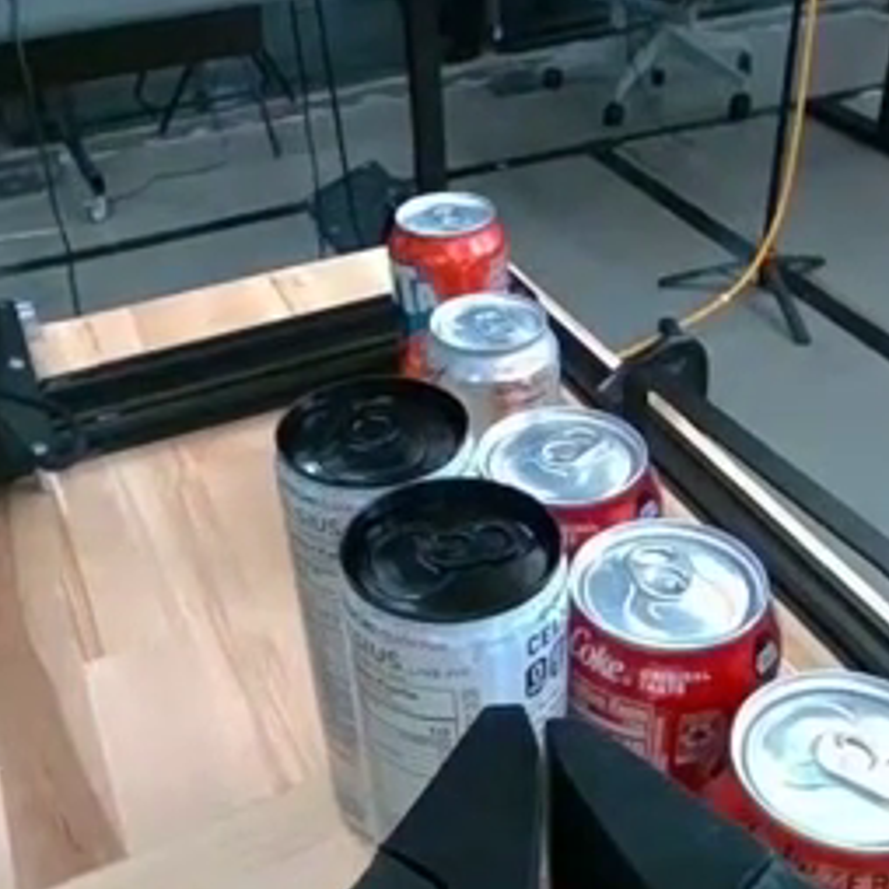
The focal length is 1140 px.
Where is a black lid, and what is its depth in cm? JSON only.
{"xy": [453, 554], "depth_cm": 27.6}
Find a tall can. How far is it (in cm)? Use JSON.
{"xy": [376, 435], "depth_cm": 32.0}
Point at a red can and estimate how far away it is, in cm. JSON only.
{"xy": [848, 789], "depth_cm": 25.7}
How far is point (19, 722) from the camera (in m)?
0.513
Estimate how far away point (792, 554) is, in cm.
55.2
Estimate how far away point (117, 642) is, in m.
0.551
